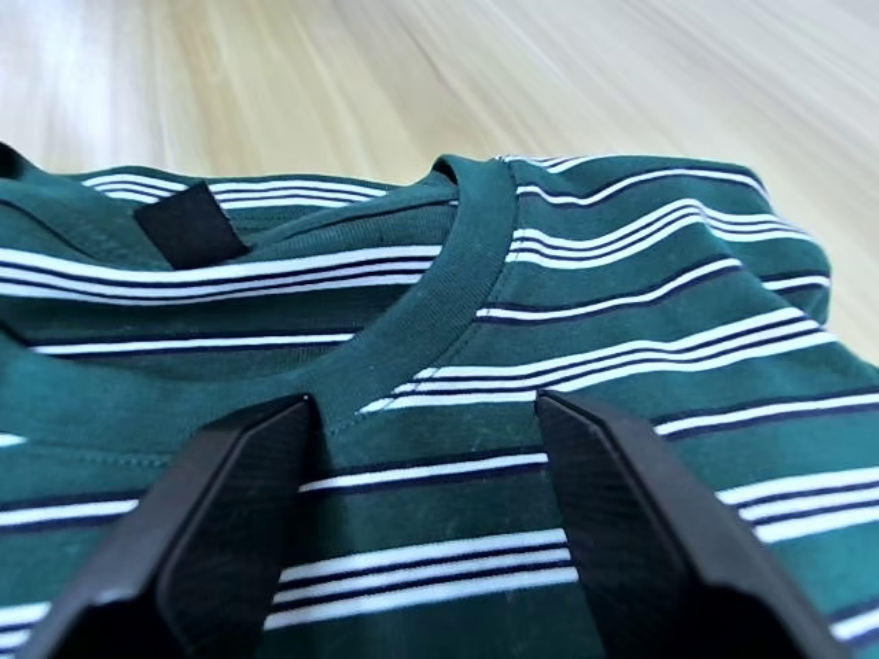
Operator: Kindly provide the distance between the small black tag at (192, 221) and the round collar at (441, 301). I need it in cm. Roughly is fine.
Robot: 7cm
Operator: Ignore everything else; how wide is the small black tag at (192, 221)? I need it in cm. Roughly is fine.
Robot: 2cm
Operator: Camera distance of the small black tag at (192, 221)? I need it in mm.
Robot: 109mm
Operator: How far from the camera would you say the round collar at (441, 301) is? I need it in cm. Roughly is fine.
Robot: 12cm
